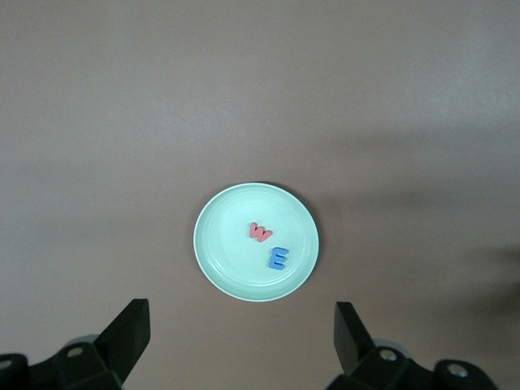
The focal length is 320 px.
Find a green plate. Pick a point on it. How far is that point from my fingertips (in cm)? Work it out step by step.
Where the fingertips would meet: pixel (242, 317), depth ~ 16.4 cm
Green plate: pixel (257, 267), depth ~ 53.1 cm
Ahead = object depth - fingertip depth = 53.1 - 16.4 = 36.7 cm
Right of the fingertips ~ 0.1 cm
Down from the fingertips ~ 5.4 cm
Straight-line distance = sqrt(ahead**2 + right**2 + down**2) = sqrt(36.7**2 + 0.1**2 + 5.4**2) = 37.1 cm
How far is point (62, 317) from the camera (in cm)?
59.3
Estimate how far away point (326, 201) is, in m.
0.503
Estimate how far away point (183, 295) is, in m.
0.561
